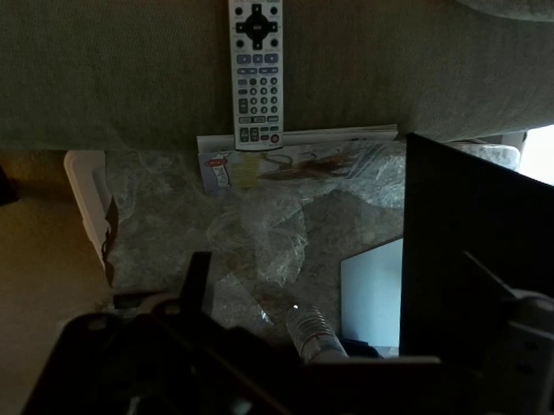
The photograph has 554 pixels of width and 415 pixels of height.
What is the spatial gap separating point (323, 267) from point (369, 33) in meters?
0.383

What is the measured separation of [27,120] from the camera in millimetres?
414

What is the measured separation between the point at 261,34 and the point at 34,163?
903 millimetres

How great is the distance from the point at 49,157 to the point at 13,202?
0.532 ft

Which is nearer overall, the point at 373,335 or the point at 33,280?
the point at 373,335

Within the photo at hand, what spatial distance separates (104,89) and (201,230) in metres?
0.280

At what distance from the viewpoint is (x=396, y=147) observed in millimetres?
536

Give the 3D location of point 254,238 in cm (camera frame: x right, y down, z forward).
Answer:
(-3.5, 4.8, 65.5)

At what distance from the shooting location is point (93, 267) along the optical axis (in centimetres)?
120.9

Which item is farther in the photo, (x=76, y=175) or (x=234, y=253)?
(x=76, y=175)

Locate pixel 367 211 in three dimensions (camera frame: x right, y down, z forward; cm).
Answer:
(14.4, 0.6, 68.6)

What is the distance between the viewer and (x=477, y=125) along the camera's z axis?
53.7 centimetres

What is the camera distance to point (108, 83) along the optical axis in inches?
15.94

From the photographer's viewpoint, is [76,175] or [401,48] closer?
[401,48]

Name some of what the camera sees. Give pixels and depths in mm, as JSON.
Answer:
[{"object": "table", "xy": [339, 215], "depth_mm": 677}, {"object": "grey remote control", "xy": [256, 75], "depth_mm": 413}]

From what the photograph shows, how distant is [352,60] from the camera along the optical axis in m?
0.448

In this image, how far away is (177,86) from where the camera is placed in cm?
42.0

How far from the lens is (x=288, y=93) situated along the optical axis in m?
0.448
